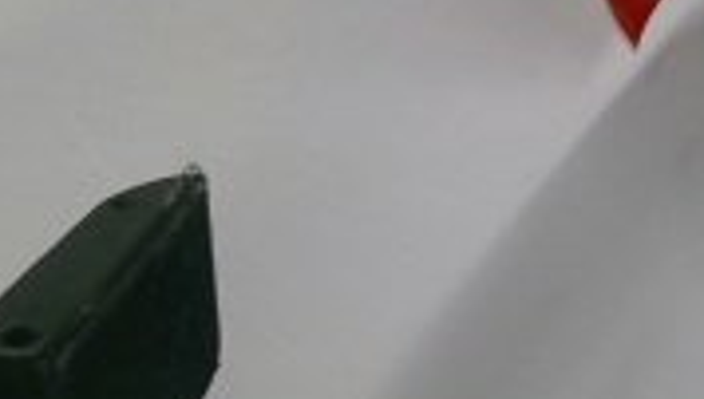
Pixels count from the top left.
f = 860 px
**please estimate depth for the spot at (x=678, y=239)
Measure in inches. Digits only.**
8.6

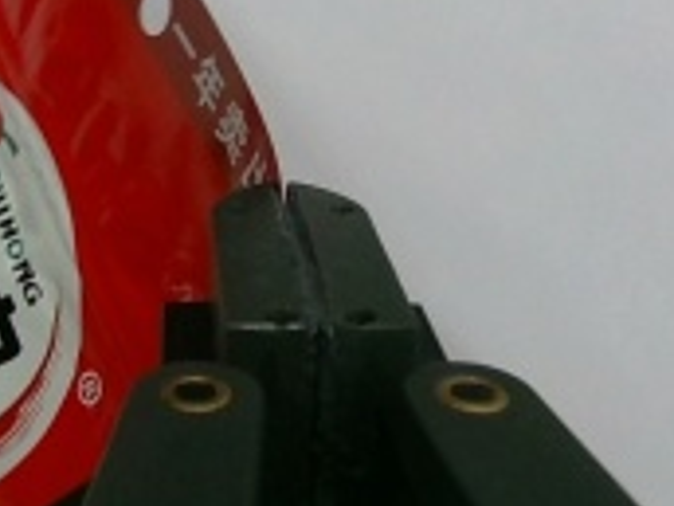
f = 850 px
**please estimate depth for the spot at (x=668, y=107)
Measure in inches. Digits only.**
11.2

